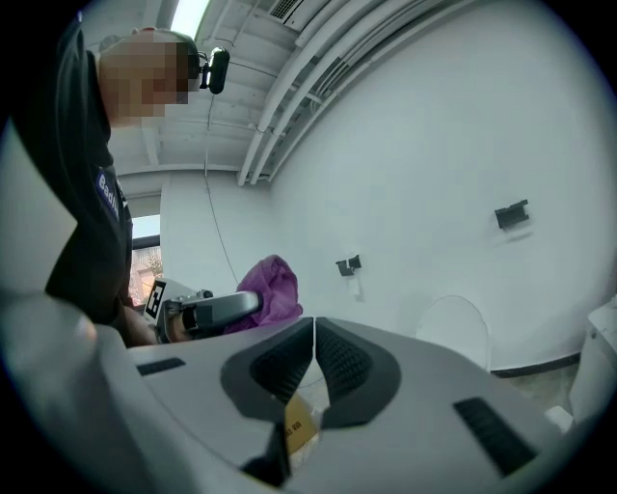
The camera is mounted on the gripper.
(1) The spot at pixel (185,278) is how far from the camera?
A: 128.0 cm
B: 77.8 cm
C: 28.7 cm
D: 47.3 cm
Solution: A
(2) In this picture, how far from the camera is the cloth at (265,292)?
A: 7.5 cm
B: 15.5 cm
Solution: B
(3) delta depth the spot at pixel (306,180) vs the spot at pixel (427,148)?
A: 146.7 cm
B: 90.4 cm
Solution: B
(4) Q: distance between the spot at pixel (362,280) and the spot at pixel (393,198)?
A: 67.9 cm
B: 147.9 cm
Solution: A
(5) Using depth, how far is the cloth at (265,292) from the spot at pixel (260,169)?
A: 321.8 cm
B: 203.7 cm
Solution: B
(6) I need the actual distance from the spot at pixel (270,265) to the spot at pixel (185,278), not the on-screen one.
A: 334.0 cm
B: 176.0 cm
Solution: B
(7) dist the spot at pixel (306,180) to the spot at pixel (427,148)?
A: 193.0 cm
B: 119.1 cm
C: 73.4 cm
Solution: B
